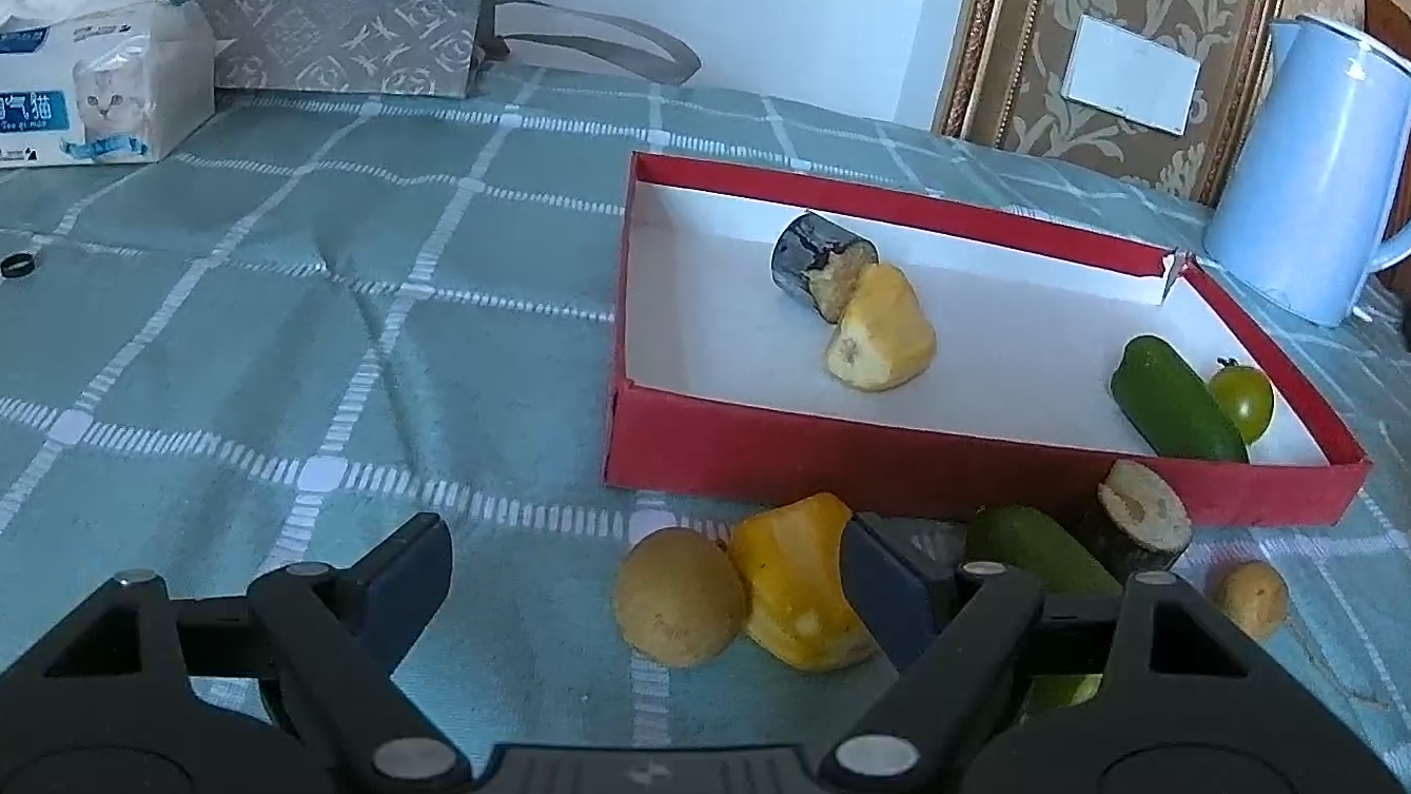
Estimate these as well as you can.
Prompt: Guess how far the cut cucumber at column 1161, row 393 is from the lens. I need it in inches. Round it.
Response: 10 in

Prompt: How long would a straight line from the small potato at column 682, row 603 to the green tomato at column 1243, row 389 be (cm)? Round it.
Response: 27 cm

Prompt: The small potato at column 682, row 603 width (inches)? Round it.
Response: 1 in

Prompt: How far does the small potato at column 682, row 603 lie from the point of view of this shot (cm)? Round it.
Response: 16 cm

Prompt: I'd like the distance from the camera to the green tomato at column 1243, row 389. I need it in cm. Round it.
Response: 27 cm

